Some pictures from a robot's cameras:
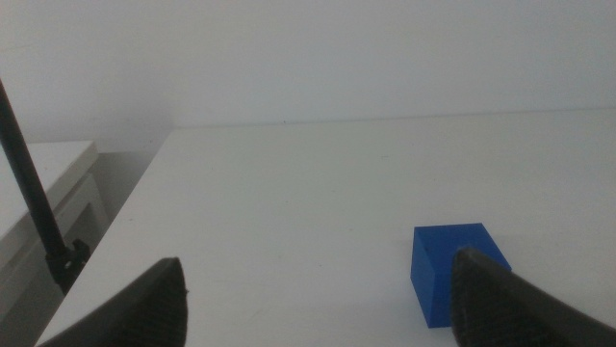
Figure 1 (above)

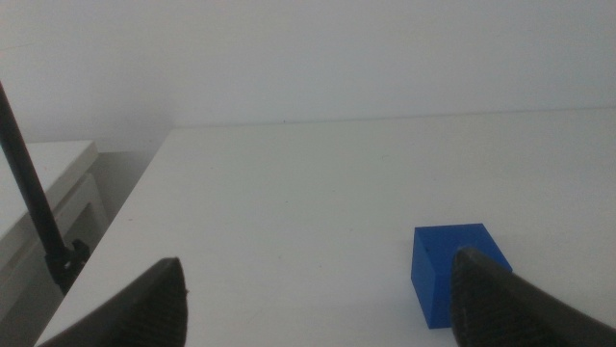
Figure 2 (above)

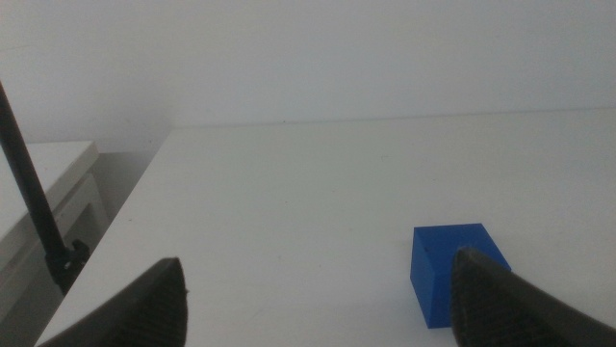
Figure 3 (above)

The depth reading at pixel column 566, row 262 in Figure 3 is 35.7 centimeters.
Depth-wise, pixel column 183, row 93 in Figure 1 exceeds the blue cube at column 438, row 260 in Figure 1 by 33.6 centimeters.
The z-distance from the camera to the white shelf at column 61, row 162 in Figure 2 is 57.8 centimeters.
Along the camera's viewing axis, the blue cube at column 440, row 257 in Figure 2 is 29.1 centimeters out.
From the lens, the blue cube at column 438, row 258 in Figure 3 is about 29.0 centimeters away.
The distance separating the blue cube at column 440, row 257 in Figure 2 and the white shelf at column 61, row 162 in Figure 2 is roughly 51.1 centimeters.
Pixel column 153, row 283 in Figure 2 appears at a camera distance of 9.9 centimeters.
